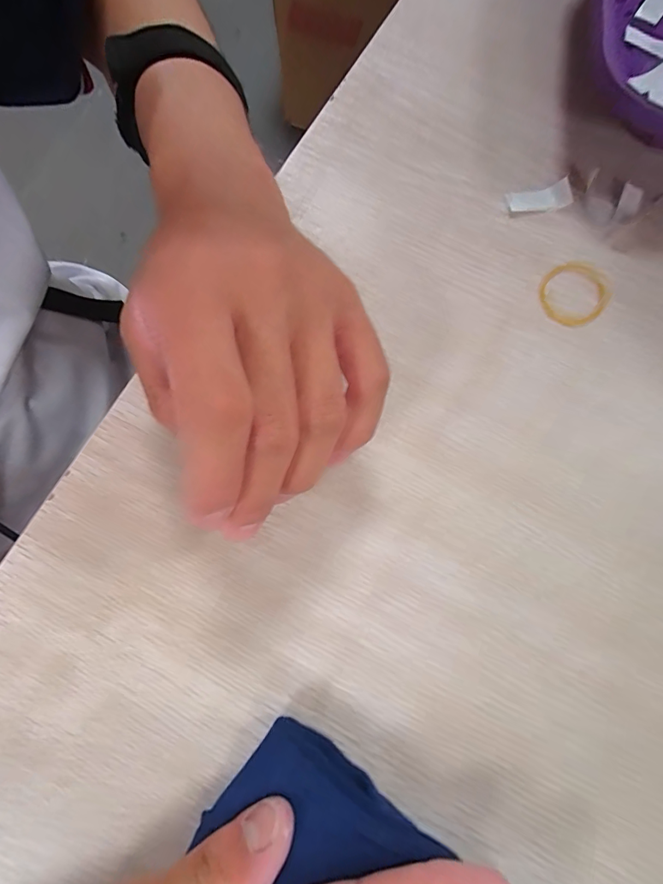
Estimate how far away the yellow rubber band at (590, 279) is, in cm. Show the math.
Endpoints: (537, 294), (610, 294)
Real size ~ 3.7 cm
Size in the image = 610 - 537 = 73 px
Focal length ~ 410 px
Depth = focal length * real size / size in the image = 410 * 3.7 / 73 = 20.8 cm
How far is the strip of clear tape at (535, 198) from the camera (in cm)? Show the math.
Endpoints: (507, 210), (571, 189)
Real size ~ 3.6 cm
Size in the image = sqrt((571 - 507)**2 + (210 - 189)**2) = 67 px
Depth = focal length * real size / size in the image = 410 * 3.6 / 67 = 22.0 cm
